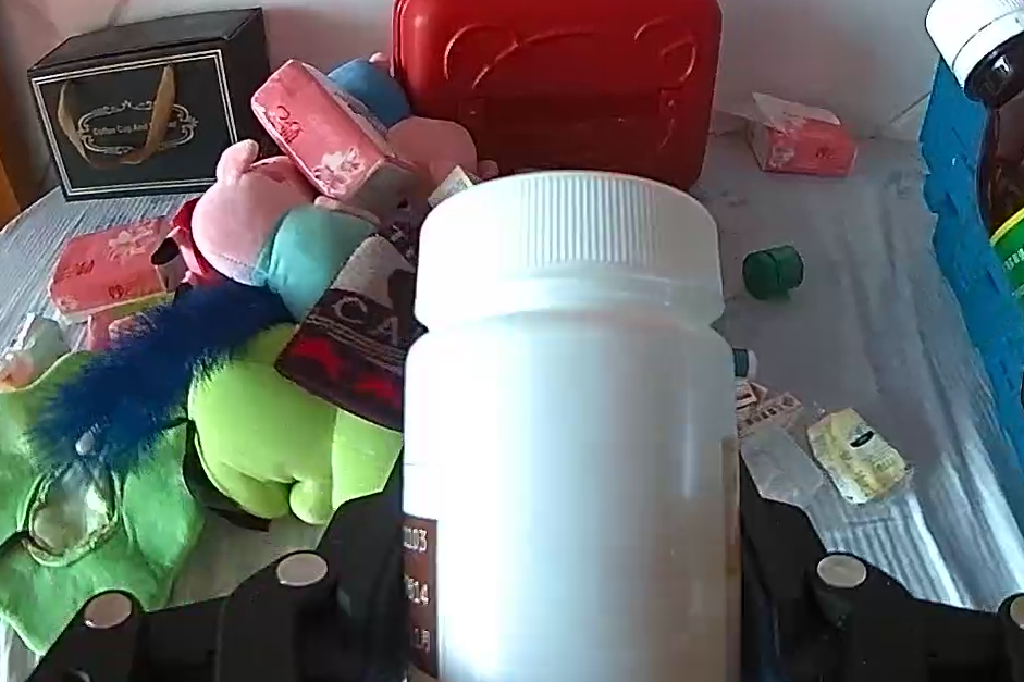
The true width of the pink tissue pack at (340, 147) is 5.9 centimeters.
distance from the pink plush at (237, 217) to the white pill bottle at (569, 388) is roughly 37.8 centimeters
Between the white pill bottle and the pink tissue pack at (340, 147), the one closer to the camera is the white pill bottle.
